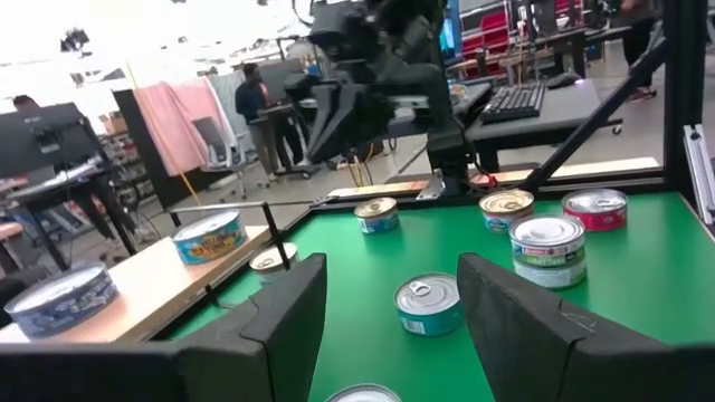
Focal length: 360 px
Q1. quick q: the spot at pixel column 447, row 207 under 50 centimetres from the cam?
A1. no

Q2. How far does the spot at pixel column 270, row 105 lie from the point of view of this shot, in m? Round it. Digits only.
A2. 4.45

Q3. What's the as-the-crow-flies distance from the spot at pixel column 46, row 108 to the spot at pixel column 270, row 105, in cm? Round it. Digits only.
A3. 223

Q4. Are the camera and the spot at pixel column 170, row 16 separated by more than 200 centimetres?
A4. yes

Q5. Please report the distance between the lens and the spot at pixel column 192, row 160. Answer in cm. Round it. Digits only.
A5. 442

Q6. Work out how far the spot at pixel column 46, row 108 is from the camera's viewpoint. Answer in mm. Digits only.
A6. 2662

